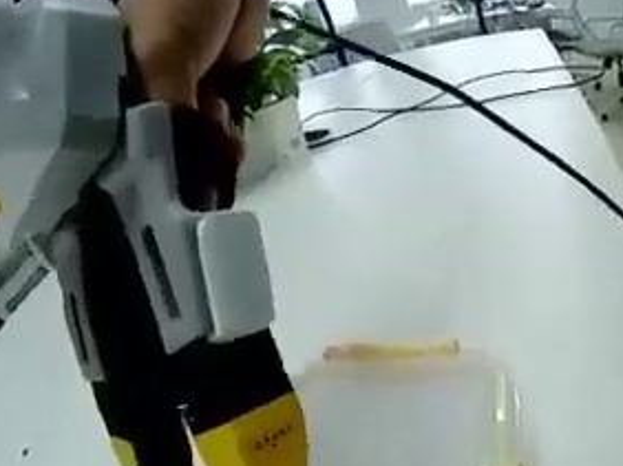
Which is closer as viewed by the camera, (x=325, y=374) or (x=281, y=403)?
(x=281, y=403)

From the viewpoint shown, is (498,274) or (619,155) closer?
(498,274)

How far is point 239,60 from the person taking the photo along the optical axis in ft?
0.554

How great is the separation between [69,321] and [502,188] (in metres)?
0.395

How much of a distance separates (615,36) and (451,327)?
2.965 m

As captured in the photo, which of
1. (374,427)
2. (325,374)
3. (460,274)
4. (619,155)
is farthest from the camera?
(619,155)

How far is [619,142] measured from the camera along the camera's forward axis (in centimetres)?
219.9

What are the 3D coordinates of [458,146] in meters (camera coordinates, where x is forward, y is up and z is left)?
(0.575, 0.116, -0.180)

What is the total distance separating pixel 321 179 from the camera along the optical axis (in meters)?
0.653

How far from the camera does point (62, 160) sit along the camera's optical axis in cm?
11.3

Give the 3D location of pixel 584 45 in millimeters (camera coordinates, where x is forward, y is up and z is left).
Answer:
(2376, 1269, -1528)

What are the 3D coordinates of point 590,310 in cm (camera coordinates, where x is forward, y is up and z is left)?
(25.1, -4.3, -17.2)

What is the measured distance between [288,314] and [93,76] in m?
0.296

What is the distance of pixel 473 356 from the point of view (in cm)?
25.8

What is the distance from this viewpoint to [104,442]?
344 millimetres

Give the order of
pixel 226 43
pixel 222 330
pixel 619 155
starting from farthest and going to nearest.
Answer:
pixel 619 155 > pixel 226 43 > pixel 222 330

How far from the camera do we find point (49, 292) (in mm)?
881

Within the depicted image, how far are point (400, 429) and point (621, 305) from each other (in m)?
0.160

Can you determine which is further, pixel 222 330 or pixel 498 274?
pixel 498 274

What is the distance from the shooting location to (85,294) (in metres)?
0.155

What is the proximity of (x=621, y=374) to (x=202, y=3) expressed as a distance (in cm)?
25.6

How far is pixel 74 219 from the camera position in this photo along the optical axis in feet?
0.496

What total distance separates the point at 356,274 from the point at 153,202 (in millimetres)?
291
